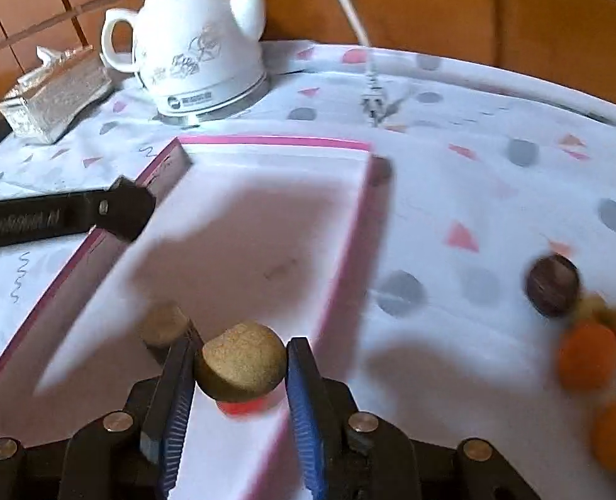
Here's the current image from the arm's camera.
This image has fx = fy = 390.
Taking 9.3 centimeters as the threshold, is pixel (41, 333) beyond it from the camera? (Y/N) Y
